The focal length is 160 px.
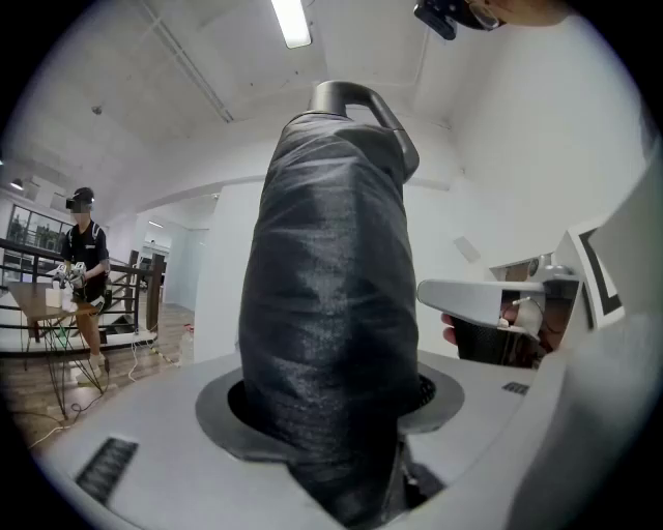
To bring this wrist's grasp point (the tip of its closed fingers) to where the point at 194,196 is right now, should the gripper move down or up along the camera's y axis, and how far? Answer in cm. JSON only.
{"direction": "up", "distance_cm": 100.5}

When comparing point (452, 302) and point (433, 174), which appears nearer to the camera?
point (452, 302)

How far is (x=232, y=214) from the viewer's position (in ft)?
4.558

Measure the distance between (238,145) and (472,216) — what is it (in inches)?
106.54

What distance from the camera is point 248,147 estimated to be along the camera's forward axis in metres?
1.507

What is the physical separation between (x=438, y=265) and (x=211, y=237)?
2.090m

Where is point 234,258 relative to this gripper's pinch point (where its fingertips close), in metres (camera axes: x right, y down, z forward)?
(-0.905, -0.109, 1.189)

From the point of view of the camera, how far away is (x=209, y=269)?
1.317m

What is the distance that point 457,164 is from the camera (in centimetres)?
113.6

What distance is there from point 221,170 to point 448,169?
2.473m

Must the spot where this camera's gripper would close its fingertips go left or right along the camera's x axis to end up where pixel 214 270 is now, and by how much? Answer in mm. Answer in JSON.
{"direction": "left", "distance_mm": 1144}

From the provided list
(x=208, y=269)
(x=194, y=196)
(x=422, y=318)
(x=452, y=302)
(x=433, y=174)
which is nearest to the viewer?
(x=452, y=302)

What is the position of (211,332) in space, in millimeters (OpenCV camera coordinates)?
(-1140, 650, 1194)

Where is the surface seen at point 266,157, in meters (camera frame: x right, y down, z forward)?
(-0.708, -1.151, 1.423)

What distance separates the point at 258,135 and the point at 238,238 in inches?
55.40

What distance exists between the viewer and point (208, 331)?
1.200 meters

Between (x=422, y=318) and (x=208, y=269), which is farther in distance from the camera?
(x=208, y=269)

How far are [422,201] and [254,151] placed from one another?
1.861 m

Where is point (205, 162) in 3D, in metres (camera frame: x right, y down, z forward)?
(-1.761, -1.425, 1.582)

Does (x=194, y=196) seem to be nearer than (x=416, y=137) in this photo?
No

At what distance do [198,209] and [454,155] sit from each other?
5.064 metres

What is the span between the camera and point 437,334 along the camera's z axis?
33.10 inches

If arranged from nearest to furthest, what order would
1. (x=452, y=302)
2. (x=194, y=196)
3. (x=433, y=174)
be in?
(x=452, y=302) → (x=433, y=174) → (x=194, y=196)

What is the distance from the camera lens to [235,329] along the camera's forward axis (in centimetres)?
116.8

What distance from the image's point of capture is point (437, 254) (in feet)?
3.464

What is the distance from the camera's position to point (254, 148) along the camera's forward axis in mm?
1486

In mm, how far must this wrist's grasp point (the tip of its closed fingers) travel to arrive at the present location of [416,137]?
1977
